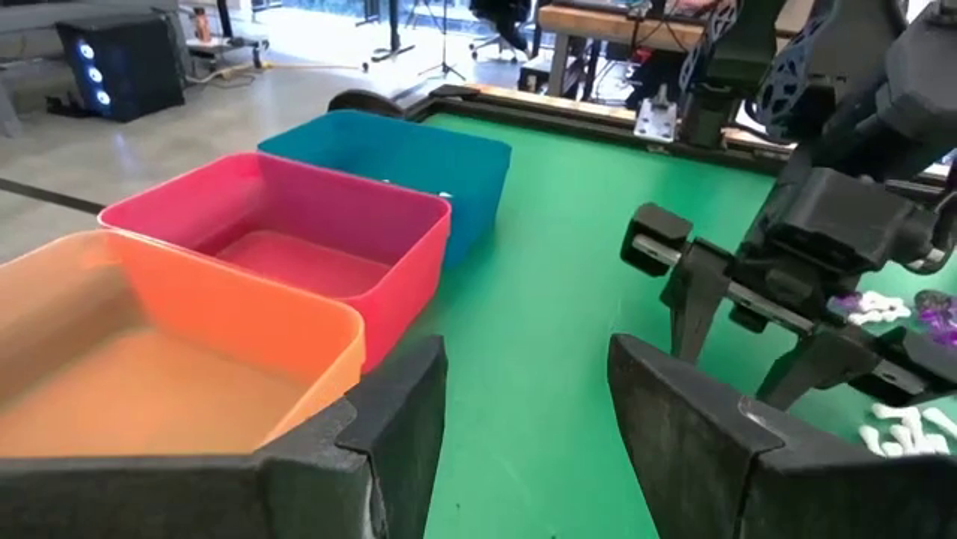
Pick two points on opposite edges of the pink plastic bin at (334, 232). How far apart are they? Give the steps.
Real size ≈ 18.6 cm
Edge pixels: (196, 169), (428, 299)
Size in pixels = sqrt((428 - 196)^2 + (299 - 169)^2) = 266 px
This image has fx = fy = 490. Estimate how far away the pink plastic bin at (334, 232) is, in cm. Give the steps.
Depth = focal length * real size / size in pixels = 490 * 18.6 / 266 = 34.3 cm
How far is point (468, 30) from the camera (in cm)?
417.1
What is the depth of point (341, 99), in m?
0.61
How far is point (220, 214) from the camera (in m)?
0.36
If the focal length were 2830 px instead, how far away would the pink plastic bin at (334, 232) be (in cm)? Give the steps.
Depth = focal length * real size / size in pixels = 2830 * 18.6 / 266 = 197.9 cm
